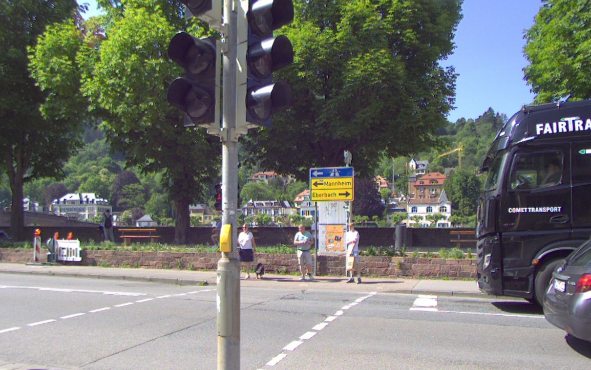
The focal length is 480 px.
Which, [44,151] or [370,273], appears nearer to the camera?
[370,273]

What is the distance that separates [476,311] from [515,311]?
279cm

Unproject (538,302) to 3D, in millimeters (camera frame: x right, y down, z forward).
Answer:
(2820, 1328, 5769)

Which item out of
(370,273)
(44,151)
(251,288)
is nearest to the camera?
(251,288)

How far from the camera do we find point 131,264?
18.4 meters

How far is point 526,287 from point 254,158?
1709 cm

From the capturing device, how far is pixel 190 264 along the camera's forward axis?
1783cm

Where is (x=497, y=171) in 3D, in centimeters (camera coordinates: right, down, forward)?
(387, -24, 965)

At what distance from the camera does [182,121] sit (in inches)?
128

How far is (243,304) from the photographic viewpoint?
9067 millimetres

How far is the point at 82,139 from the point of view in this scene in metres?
31.4

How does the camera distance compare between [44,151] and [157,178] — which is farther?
[44,151]

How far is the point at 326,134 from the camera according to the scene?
2302cm

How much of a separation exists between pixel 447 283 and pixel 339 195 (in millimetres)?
4773

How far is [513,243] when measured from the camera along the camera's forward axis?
30.8 feet

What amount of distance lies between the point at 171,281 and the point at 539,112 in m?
10.3

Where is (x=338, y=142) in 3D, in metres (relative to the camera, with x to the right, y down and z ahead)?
(1.93, -1.83, 22.66)

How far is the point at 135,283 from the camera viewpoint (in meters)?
12.6

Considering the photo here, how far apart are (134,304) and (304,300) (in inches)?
134

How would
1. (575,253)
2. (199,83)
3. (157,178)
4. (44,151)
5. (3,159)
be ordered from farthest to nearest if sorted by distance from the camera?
(44,151) → (3,159) → (157,178) → (575,253) → (199,83)

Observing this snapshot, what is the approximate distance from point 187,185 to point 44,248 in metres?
8.03

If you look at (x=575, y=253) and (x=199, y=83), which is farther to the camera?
(x=575, y=253)

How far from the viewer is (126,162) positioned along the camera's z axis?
24.3 m
